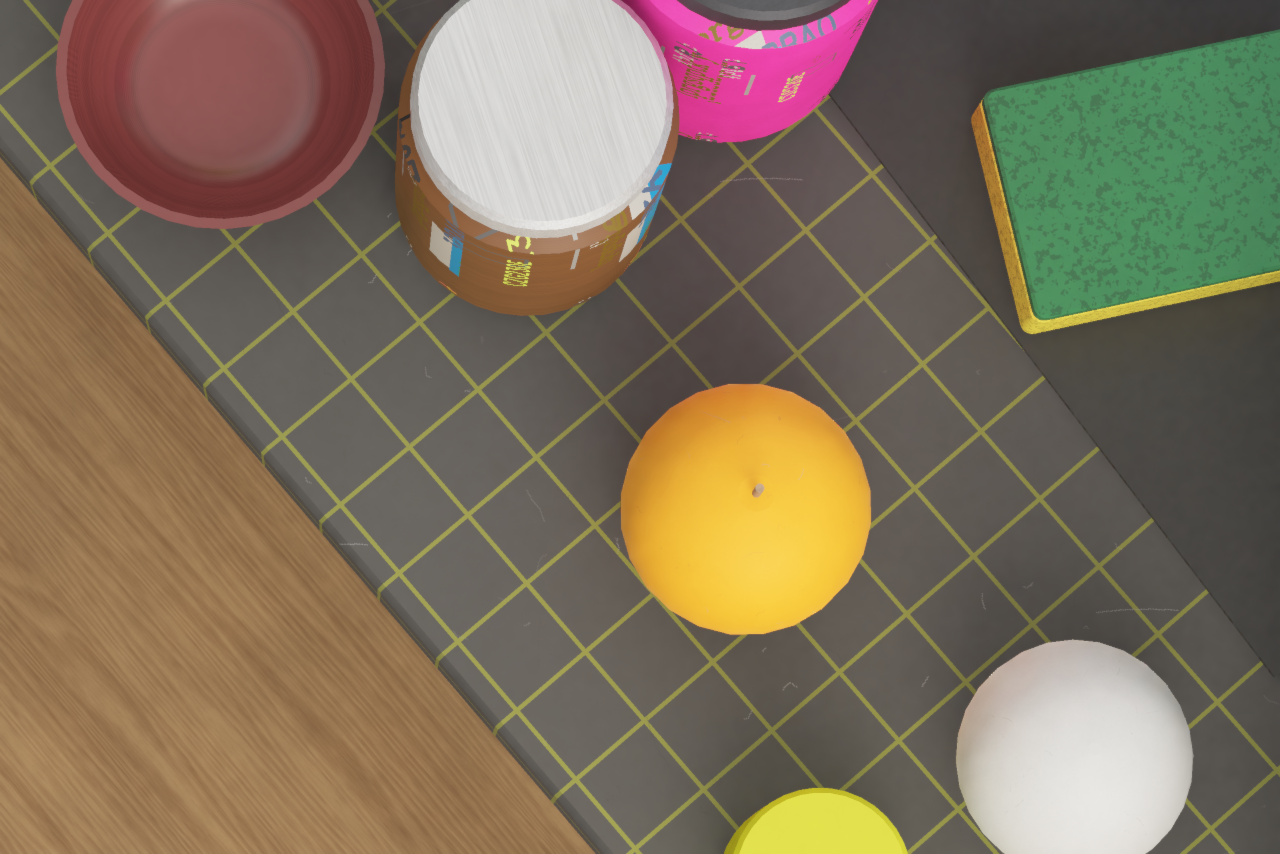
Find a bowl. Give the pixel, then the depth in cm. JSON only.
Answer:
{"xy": [220, 101], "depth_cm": 124.8}

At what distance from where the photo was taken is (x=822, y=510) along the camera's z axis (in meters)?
1.183

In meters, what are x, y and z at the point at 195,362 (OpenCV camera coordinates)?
(-0.129, -0.019, 1.240)

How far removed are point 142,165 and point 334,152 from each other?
0.184 feet

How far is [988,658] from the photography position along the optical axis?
1.242m

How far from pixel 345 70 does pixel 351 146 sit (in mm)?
29

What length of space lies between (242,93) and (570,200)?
0.156 meters

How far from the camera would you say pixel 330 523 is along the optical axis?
1235 millimetres

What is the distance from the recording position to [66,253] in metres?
1.897

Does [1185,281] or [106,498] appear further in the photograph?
[106,498]

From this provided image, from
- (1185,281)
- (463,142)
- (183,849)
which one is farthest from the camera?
(183,849)

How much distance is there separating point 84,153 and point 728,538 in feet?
0.714

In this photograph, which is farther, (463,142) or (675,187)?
(675,187)

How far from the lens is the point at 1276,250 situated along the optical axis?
1.234 metres

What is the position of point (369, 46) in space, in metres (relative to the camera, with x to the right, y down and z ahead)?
(-0.078, -0.110, 1.232)

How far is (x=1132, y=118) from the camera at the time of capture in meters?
1.238

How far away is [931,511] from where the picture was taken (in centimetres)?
124.7

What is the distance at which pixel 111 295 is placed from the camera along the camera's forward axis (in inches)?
74.61
